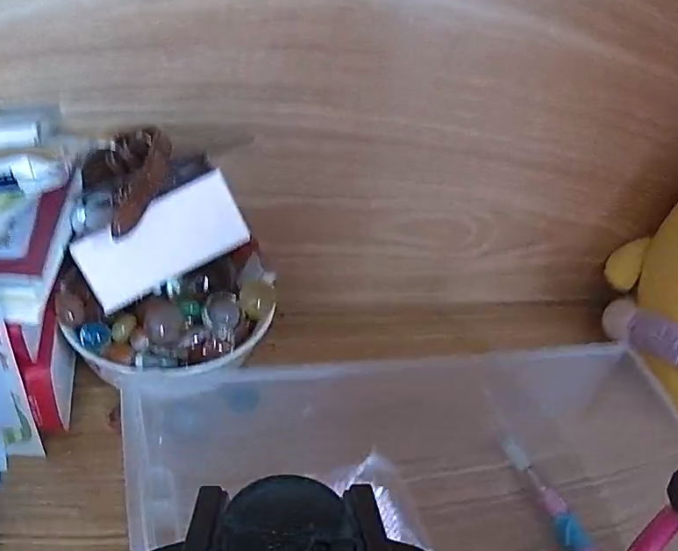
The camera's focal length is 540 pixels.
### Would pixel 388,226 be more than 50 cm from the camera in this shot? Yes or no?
no

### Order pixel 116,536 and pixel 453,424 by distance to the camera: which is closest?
pixel 116,536

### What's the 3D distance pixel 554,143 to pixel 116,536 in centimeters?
34.2 cm

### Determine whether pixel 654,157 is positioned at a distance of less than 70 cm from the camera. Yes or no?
yes

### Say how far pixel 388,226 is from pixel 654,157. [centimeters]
22.3 cm

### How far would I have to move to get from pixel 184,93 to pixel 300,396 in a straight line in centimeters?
16.3 cm

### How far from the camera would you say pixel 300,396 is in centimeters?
20.9 cm

